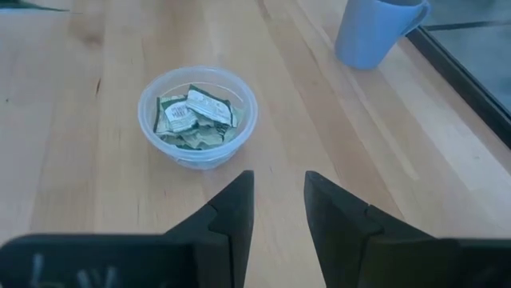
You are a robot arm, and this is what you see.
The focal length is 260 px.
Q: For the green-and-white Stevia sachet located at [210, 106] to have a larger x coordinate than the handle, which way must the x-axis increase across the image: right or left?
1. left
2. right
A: 1
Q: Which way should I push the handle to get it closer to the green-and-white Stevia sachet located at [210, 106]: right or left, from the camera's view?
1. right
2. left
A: 2
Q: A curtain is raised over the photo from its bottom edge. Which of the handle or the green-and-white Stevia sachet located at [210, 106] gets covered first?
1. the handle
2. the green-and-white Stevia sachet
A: 2
